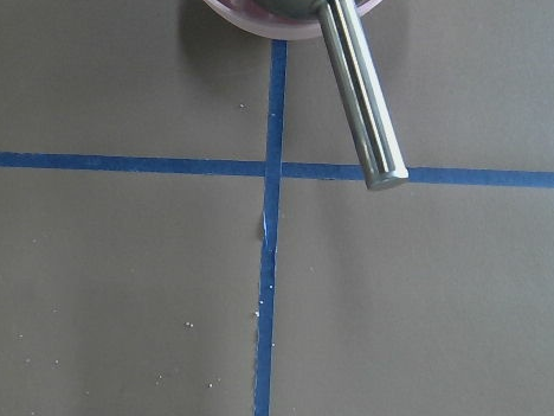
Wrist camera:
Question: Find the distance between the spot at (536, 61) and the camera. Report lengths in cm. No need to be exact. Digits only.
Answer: 37

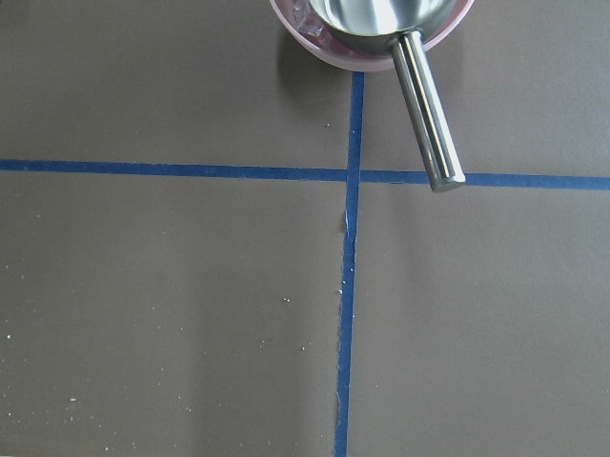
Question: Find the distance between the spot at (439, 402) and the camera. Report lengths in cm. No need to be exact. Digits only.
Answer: 35

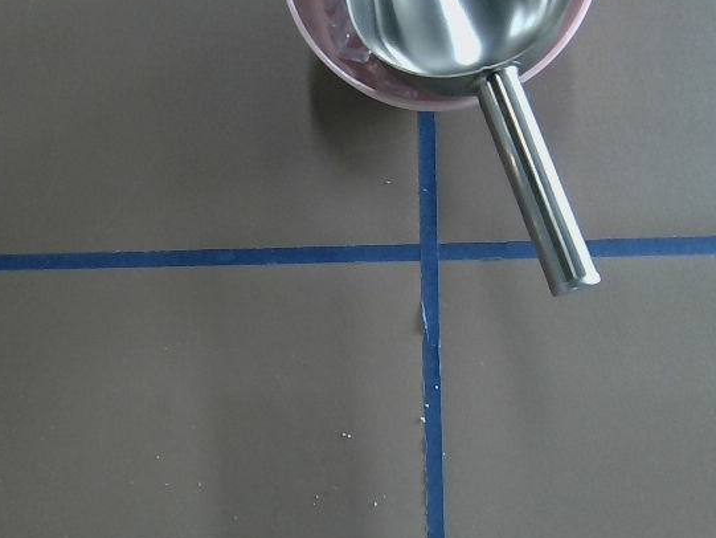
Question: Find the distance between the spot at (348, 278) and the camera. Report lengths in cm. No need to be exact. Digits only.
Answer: 36

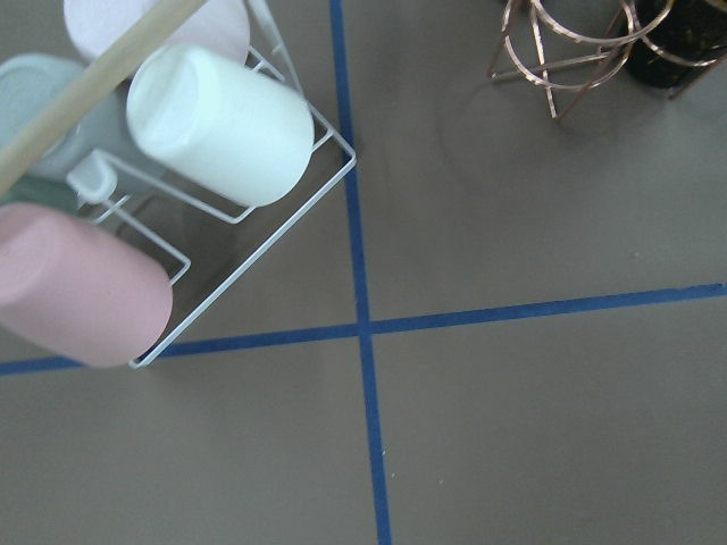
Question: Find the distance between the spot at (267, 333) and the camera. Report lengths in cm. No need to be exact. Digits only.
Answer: 40

